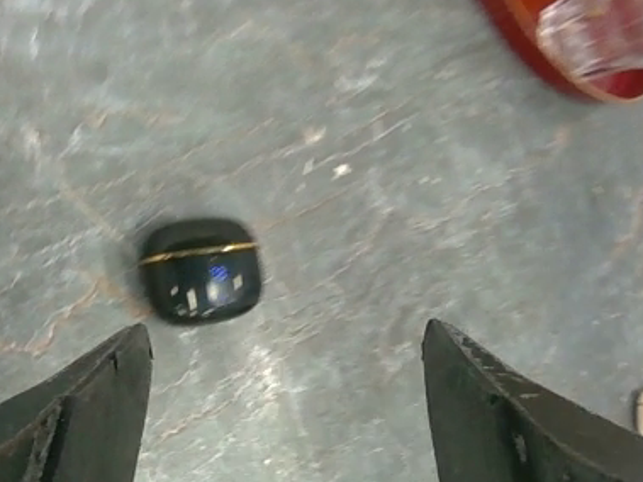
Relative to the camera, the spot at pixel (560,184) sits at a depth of 50 centimetres.
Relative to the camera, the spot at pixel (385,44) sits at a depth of 40 centimetres.
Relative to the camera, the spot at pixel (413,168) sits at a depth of 40 centimetres.
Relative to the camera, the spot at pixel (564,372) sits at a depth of 45 centimetres.
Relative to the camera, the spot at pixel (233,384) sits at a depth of 29 centimetres.
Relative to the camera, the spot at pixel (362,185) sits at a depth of 37 centimetres.
